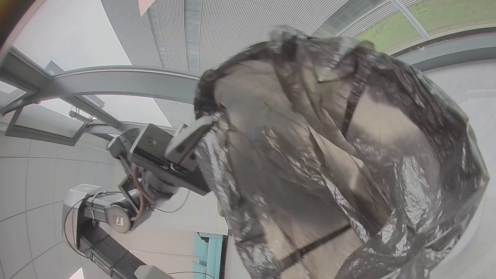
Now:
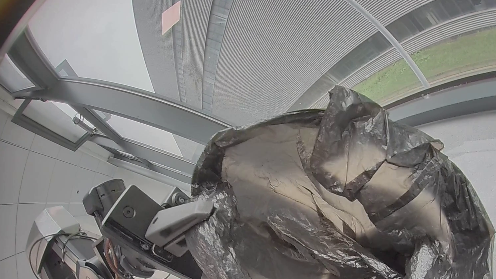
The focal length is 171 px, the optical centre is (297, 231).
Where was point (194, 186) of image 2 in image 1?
moved
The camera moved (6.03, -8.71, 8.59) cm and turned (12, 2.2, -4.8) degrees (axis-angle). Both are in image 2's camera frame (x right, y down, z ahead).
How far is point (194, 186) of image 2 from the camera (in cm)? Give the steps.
Match in image 1: it moved, so can't triangulate
Depth by eye ≈ 13.1 cm
